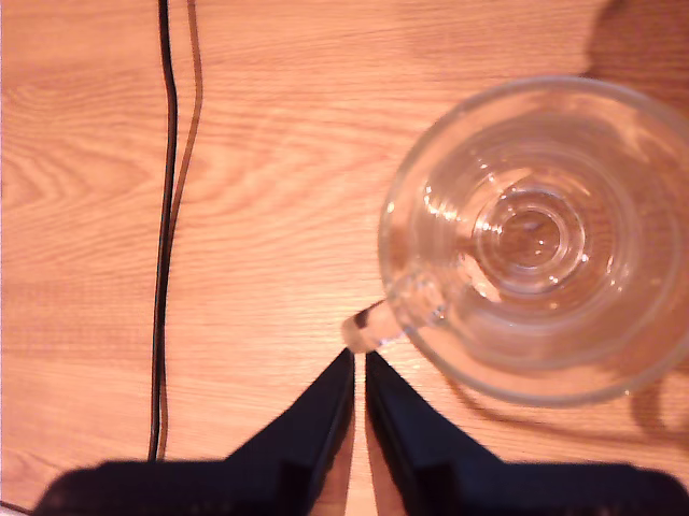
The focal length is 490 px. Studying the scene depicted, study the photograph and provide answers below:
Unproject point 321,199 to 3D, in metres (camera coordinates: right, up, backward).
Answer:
(-0.014, 0.027, -0.227)

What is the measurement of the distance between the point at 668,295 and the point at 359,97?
14.8 cm

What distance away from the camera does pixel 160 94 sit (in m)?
0.252

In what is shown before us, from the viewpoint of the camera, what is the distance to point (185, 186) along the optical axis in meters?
0.250

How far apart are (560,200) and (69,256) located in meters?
0.253

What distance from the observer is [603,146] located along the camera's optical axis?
18.7 centimetres

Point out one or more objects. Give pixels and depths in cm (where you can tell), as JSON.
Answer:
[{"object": "cup", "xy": [538, 231], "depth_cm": 19.5}, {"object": "cable", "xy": [164, 216]}]

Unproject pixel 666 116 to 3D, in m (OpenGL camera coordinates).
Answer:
(0.118, 0.053, -0.183)

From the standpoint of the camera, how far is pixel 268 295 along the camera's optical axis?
23.8 centimetres

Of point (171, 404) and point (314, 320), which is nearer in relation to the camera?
point (314, 320)

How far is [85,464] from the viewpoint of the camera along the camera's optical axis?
0.276 metres

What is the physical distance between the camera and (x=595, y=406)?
0.636ft

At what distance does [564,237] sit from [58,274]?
26.3 cm

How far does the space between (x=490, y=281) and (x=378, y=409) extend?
4.55 inches

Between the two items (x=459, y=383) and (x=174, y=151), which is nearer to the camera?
(x=459, y=383)

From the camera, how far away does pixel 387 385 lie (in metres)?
0.106

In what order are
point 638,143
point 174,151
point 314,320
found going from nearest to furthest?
1. point 638,143
2. point 314,320
3. point 174,151

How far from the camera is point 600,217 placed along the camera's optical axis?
189mm
